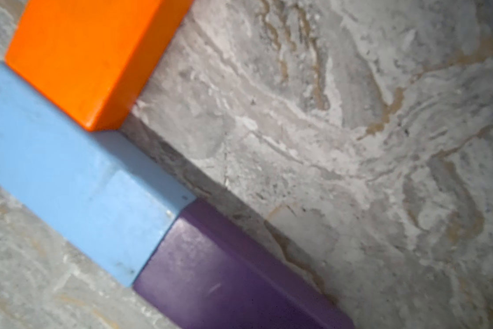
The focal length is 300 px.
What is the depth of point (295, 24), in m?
0.080
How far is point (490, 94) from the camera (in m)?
0.079
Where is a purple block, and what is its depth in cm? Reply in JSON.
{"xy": [210, 279], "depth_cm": 8.2}
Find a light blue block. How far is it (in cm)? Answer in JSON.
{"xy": [96, 189], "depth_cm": 8.0}
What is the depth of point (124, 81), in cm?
7.7
